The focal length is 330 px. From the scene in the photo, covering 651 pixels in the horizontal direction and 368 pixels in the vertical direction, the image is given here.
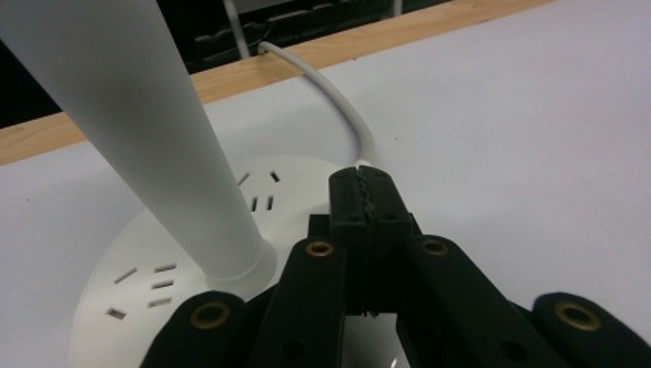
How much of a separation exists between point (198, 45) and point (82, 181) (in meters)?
1.724

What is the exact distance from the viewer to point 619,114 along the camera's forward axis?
0.603ft

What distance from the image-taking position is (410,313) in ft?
0.225

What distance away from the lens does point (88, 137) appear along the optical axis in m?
0.064

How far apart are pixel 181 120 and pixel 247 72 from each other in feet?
0.856

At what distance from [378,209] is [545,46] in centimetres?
24.3

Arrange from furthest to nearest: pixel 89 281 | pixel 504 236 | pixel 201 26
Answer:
pixel 201 26 → pixel 504 236 → pixel 89 281

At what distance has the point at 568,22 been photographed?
25.9 cm

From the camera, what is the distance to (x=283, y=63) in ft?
1.008

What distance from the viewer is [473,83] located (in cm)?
22.0

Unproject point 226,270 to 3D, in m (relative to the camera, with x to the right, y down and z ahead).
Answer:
(-0.027, 0.024, 0.092)

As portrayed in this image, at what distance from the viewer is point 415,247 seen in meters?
0.071

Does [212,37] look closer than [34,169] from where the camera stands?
No

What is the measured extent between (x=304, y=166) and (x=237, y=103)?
123mm

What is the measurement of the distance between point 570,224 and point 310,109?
0.512 feet

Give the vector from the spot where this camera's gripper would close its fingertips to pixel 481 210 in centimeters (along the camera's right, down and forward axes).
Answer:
(6.2, 0.5, 4.0)

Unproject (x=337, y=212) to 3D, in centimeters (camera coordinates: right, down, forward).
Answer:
(0.3, 0.7, 8.0)

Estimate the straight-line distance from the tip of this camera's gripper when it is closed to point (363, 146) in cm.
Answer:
8.3

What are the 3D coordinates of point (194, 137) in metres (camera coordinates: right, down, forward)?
(-0.027, -0.010, 0.069)

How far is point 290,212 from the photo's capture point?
4.99 inches

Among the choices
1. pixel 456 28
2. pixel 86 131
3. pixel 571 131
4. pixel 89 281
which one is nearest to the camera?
pixel 86 131

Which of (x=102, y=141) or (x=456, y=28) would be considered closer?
(x=102, y=141)

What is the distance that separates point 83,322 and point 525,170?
0.640 ft

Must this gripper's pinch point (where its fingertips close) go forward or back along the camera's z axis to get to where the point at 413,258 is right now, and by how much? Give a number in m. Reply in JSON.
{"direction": "back", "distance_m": 0.046}

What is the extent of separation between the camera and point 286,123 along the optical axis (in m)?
0.217

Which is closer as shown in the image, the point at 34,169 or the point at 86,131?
the point at 86,131

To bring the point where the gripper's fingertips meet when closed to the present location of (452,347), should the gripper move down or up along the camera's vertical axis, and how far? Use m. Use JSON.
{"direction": "down", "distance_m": 0.017}
